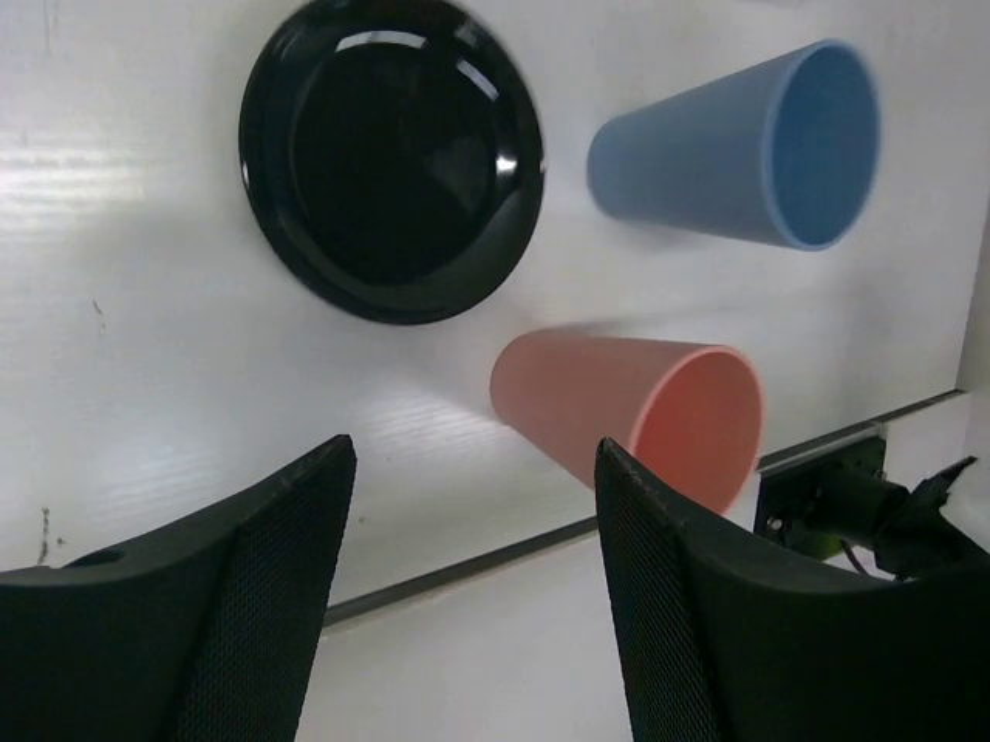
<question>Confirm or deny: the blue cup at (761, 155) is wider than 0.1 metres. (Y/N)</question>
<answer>N</answer>
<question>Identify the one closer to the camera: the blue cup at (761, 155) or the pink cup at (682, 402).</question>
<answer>blue cup</answer>
